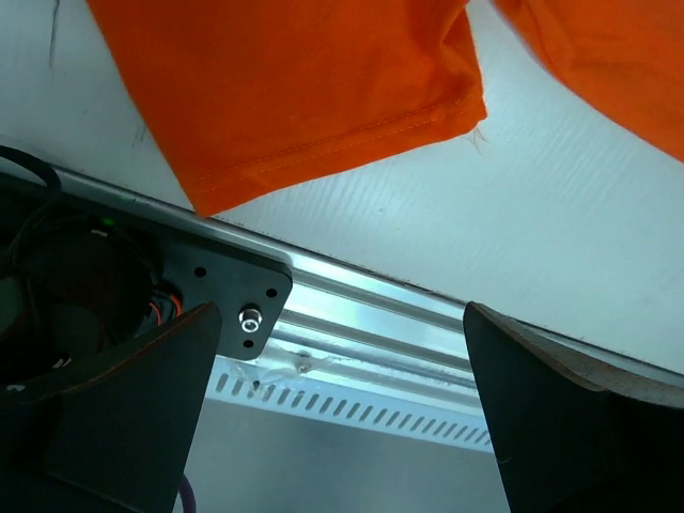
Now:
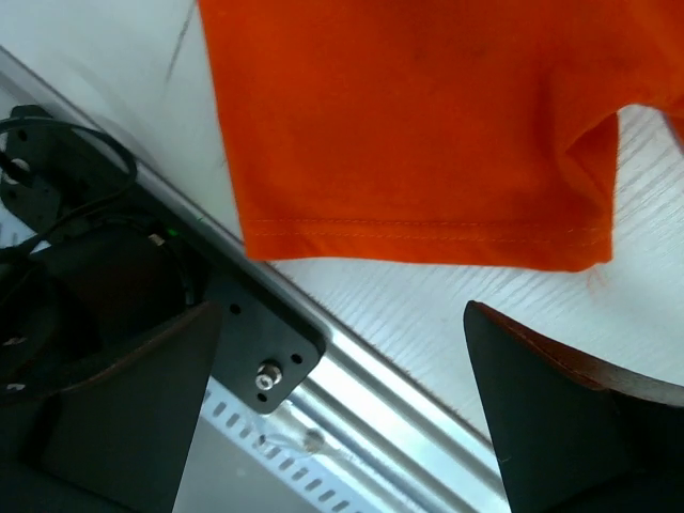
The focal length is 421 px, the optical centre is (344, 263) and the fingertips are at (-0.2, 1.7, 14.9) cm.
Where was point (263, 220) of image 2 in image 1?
[204, 177]
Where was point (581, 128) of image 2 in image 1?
[450, 20]
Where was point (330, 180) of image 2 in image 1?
[256, 120]
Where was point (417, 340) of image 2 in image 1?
[365, 235]
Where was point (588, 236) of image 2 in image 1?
[470, 102]
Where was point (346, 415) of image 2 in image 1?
[323, 326]
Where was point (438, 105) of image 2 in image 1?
[335, 26]
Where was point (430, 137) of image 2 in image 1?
[335, 56]
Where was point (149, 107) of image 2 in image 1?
[35, 100]
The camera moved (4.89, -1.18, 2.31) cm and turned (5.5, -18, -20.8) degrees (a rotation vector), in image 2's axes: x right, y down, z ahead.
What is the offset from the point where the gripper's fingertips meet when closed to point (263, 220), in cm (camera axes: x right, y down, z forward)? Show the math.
Match in image 1: (204, 177)
Lens distortion: small
With the camera's turn undone = (204, 177) rotated by (-5.5, 18, 20.8) degrees = (369, 202)
Disparity in x = 369 - 263 = 106 px
Pixels from centre = 369 - 344 = 25 px
Depth = (focal length * move right - pixels from centre * move ahead) / disparity = (421 * 4.89 - 25 * 2.31) / 106 = (2058.69 - 57.75) / 106 = 2000.94 / 106 = 18.9 cm
Right of the camera = (x - centre x) * depth / focal length = (263 - 344) * 18.9 / 421 = -3.6 cm
Down from the camera = (y - centre y) * depth / focal length = (220 - 263) * 18.9 / 421 = -1.9 cm
Offset = (right, down, depth) - fingertips = (-3.6, -1.9, 18.9) - (-0.2, 1.7, 14.9) = (-3.4, -3.6, 4.0) cm
Would the fingertips close on that exact spot? no
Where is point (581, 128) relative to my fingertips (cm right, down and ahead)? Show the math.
Match in image 1: (450, 20)
Lens distortion: small
With the camera's turn undone = (450, 20) rotated by (-5.5, 18, 20.8) degrees = (684, 118)
Disparity in x = 684 - 581 = 103 px
Pixels from centre = 684 - 344 = 340 px
Depth = (focal length * move right - pixels from centre * move ahead) / disparity = (421 * 4.89 - 340 * 2.31) / 103 = (2058.69 - 785.4) / 103 = 1273.29 / 103 = 12.4 cm
Right of the camera = (x - centre x) * depth / focal length = (581 - 344) * 12.4 / 421 = 7.0 cm
Down from the camera = (y - centre y) * depth / focal length = (128 - 263) * 12.4 / 421 = -4.0 cm
Offset = (right, down, depth) - fingertips = (7.0, -4.0, 12.4) - (-0.2, 1.7, 14.9) = (7.2, -5.7, -2.5) cm
Would the fingertips close on that exact spot? no
